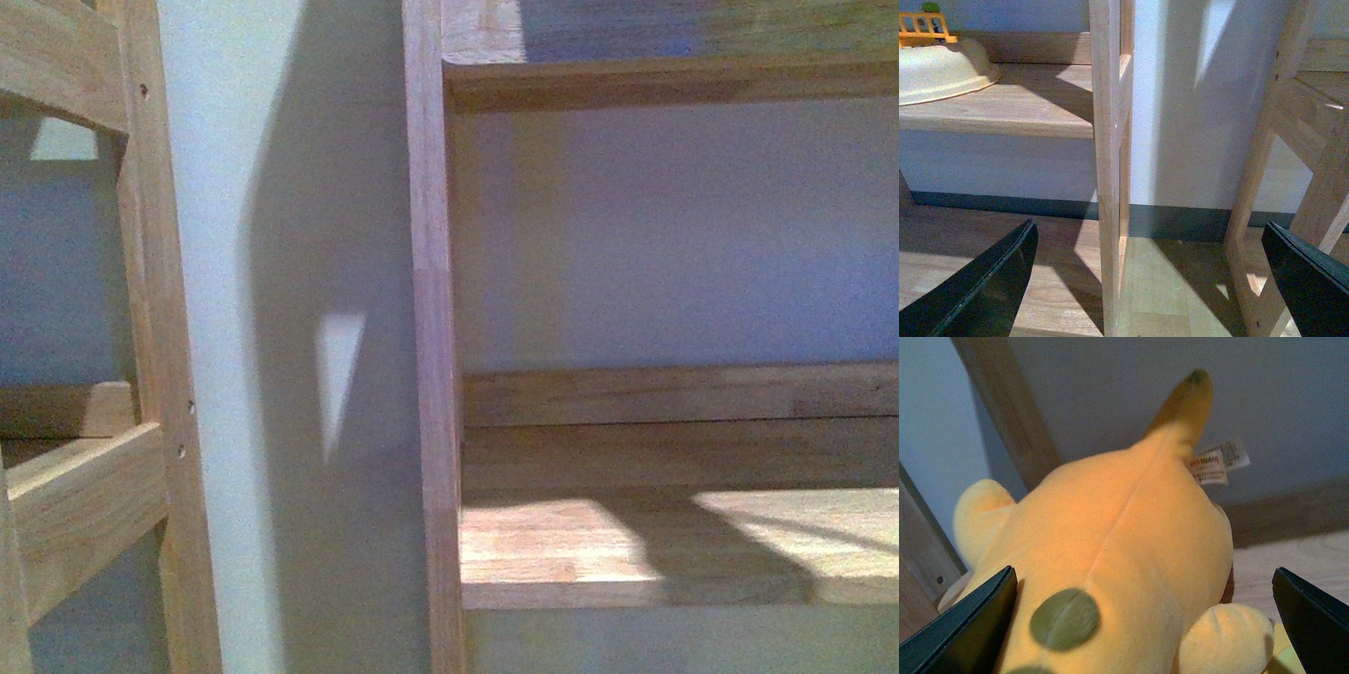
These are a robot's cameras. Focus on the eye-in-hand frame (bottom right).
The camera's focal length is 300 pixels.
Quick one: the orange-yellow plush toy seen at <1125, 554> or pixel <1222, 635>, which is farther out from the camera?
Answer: Pixel <1222, 635>
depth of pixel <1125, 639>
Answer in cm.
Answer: About 8.5 cm
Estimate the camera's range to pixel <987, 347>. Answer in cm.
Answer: About 33.8 cm
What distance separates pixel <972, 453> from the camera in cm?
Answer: About 45.7 cm
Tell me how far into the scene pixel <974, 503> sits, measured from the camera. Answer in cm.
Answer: About 17.6 cm
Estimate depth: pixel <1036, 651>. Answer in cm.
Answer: About 7.7 cm
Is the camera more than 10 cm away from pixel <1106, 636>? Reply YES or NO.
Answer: NO
